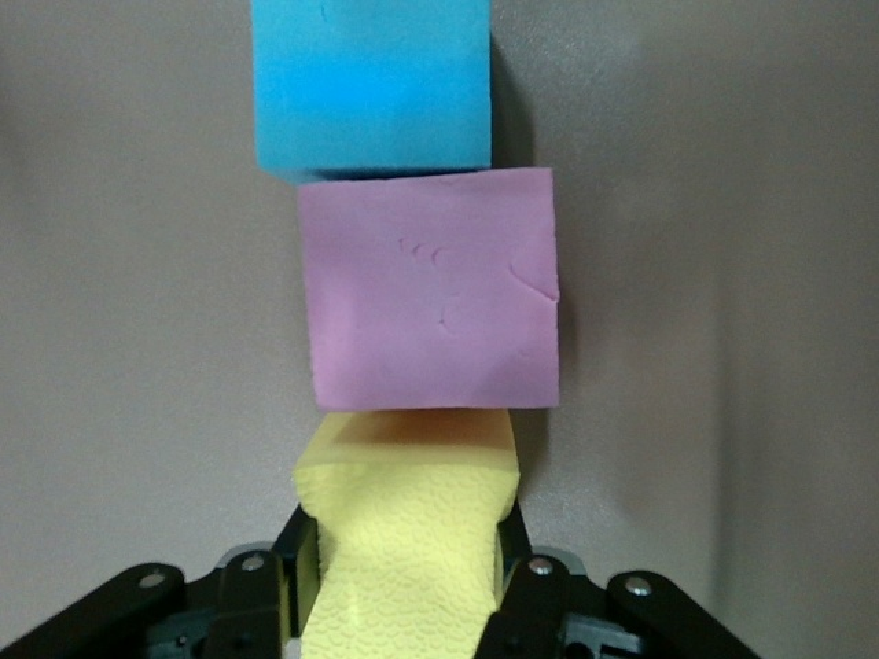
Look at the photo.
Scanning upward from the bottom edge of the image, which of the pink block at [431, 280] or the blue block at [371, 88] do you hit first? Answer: The pink block
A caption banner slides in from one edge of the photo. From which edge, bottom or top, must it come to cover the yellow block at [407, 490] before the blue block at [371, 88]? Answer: Bottom
